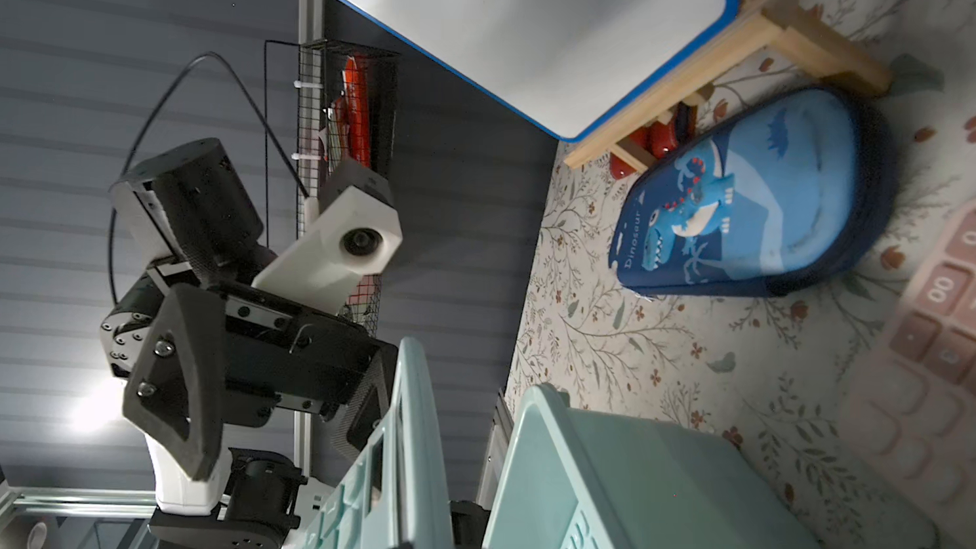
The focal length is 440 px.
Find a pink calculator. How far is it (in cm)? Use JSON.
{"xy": [967, 408], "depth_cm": 18.0}
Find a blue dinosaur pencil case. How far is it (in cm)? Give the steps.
Position in the image: (761, 209)
Edges: (716, 125), (792, 291)
Size in pixels = √((792 − 716)² + (291 − 125)²) = 183 px
Actual size ≈ 11.4 cm
Depth = focal length × actual size ÷ size in pixels = 440 × 11.4 ÷ 183 = 27.4 cm
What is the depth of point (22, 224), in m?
0.66
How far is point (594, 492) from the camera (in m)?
0.22
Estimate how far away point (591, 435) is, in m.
0.27
